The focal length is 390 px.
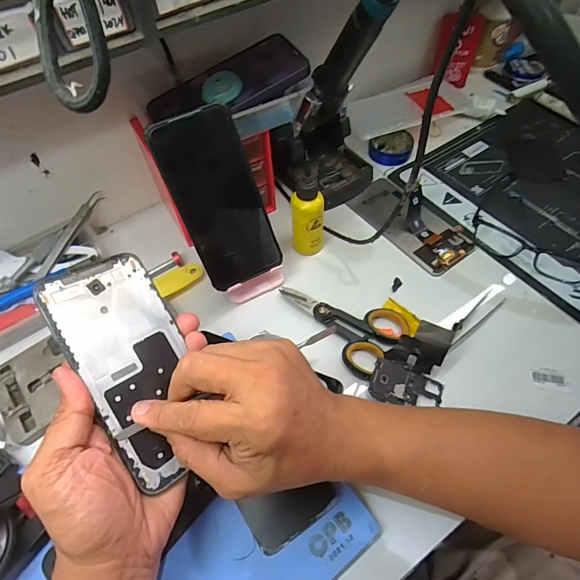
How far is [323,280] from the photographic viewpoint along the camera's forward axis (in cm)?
44.2

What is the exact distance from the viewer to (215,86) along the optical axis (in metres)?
0.401

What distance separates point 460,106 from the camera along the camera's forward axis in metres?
0.536

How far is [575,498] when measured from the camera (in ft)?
0.842

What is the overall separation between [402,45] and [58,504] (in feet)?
2.201

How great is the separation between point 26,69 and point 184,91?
0.182 metres

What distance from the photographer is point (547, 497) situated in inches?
10.26

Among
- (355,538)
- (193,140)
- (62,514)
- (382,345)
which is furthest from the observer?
(382,345)

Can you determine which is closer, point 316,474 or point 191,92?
point 316,474

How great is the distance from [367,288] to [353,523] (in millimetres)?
229

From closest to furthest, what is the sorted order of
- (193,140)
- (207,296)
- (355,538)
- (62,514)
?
(62,514) → (355,538) → (193,140) → (207,296)

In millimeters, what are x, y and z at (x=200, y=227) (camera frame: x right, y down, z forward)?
(-85, -59, 369)

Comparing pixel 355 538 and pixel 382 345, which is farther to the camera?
pixel 382 345

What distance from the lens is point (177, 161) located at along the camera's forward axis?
340mm

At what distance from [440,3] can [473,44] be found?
0.084 meters

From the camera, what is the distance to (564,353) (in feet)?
1.241

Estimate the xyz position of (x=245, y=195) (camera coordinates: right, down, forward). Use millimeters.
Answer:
(-43, -90, 371)

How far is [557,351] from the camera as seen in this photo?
1.251ft

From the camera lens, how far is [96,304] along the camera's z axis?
27.0 centimetres

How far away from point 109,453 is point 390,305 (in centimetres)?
28.9

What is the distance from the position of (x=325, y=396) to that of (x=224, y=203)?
0.205 metres

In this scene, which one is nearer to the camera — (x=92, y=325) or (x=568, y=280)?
(x=92, y=325)

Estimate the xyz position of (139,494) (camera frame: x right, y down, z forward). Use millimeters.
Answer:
(-94, 128, 242)
